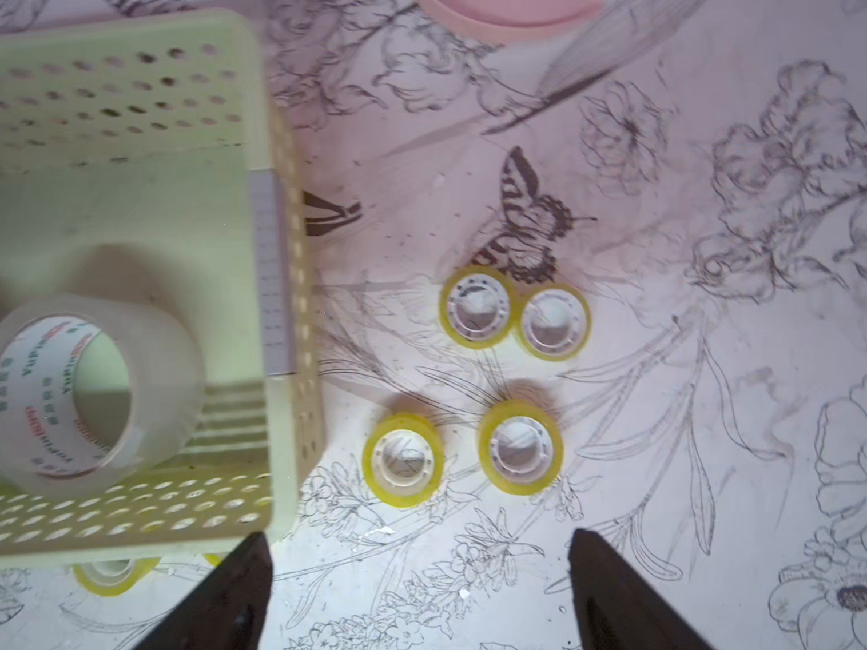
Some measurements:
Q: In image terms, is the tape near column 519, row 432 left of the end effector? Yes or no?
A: No.
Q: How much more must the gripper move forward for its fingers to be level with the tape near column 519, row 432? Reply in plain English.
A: The fingertips would come level with the tape near column 519, row 432 after a forward move of 0.126 m.
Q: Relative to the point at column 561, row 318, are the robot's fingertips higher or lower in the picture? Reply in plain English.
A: The robot's fingertips are lower in the picture.
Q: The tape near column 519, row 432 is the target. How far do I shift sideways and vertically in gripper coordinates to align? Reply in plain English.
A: Aligning the claw with the tape near column 519, row 432 in the gripper's own frame takes 0.058 m right and 0.067 m down.
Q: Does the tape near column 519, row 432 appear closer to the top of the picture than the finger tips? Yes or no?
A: Yes.
